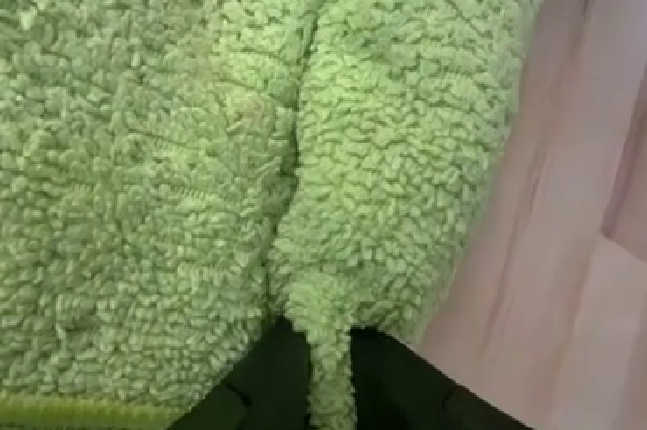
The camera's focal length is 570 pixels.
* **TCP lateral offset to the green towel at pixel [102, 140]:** left: 3.3 centimeters
